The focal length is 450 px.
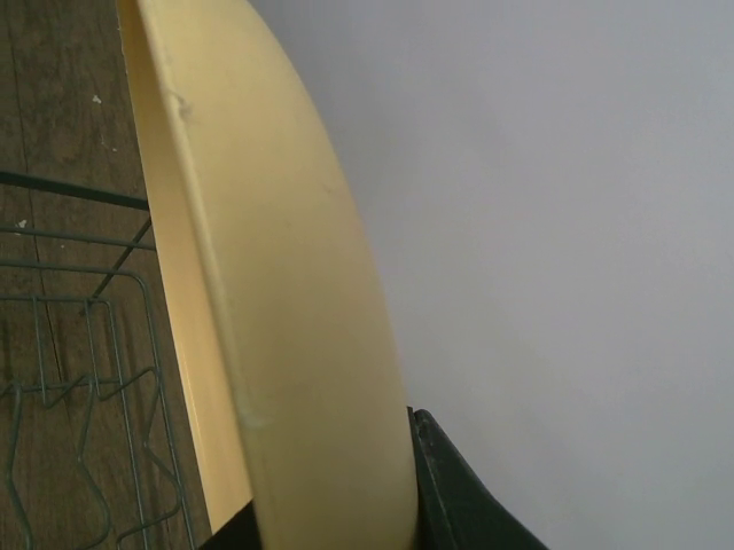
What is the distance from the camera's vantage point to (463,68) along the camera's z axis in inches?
14.66

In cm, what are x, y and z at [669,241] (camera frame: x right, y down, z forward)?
(18.9, -2.1, 27.4)

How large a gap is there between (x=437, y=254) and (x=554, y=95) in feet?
0.485

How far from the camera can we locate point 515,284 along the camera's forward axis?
13.13 inches

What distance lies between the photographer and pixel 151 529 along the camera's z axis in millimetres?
290

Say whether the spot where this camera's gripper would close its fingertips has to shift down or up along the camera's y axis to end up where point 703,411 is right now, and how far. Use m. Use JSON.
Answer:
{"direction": "down", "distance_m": 0.046}

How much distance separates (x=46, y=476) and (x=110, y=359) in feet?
0.280

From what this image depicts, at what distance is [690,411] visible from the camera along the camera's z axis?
26.2 centimetres

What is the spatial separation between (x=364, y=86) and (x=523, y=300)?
0.262 m

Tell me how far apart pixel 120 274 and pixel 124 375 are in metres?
0.084

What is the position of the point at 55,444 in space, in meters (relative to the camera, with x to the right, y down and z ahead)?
(-0.193, 0.106, 0.276)

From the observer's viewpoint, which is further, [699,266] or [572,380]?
[572,380]

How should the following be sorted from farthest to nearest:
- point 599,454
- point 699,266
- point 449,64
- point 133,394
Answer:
1. point 449,64
2. point 133,394
3. point 599,454
4. point 699,266

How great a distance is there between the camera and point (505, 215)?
34.2 centimetres

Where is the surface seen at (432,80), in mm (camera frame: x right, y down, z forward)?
(60, -170, 391)

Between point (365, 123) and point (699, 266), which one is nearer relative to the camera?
point (699, 266)

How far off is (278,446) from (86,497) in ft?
0.992

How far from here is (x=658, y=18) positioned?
11.20 inches

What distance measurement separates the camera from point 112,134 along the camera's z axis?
17.26 inches

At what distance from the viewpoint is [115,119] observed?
1.474 feet

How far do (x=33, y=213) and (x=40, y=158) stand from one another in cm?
5.9

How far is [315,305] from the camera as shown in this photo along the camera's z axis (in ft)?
0.188

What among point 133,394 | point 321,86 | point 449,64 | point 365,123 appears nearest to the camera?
point 133,394

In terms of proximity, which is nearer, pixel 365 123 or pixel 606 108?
pixel 606 108

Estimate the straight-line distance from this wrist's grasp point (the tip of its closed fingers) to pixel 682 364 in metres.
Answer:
0.256

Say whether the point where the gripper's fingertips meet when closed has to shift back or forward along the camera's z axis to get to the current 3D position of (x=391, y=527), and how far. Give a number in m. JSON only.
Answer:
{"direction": "back", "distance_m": 0.038}

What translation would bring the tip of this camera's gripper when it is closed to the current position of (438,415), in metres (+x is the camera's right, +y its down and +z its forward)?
(0.059, 0.081, 0.272)
